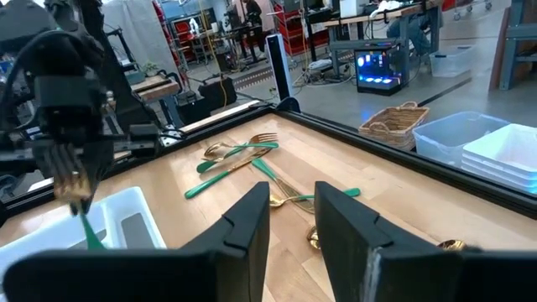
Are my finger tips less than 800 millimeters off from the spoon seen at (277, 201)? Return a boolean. True
